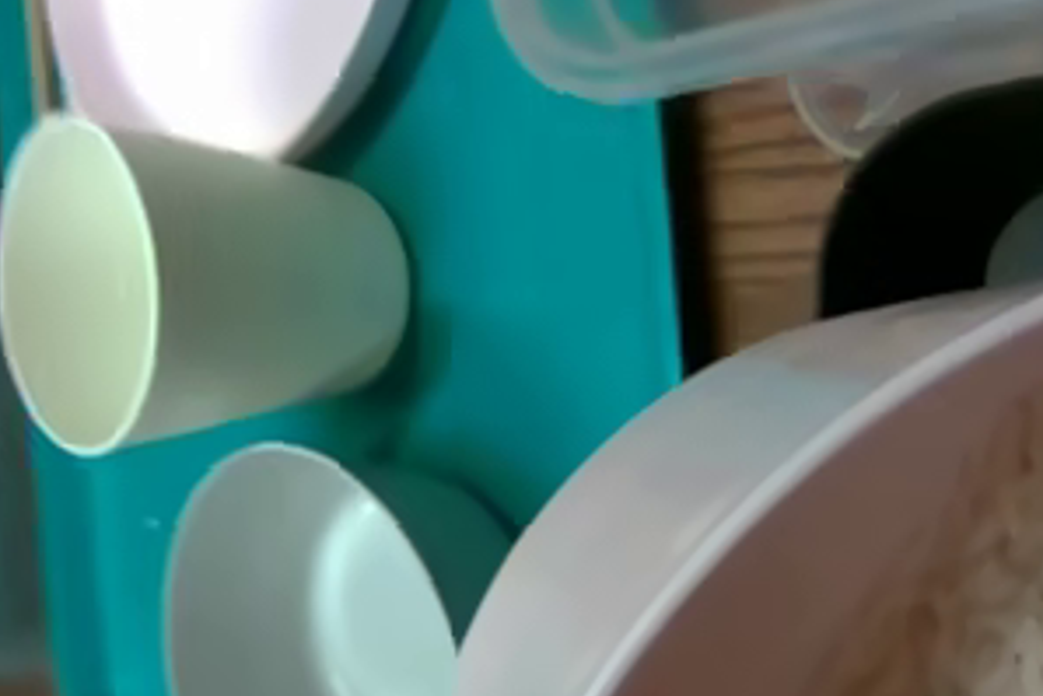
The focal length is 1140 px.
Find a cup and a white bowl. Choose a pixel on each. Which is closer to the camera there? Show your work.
Cup: pixel (197, 267), depth ≈ 24.4 cm
White bowl: pixel (330, 568), depth ≈ 32.8 cm
Depths: 24.4 < 32.8
Closer to the camera: cup
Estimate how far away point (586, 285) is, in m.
0.26
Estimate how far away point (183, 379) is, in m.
0.25
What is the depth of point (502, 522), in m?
0.29
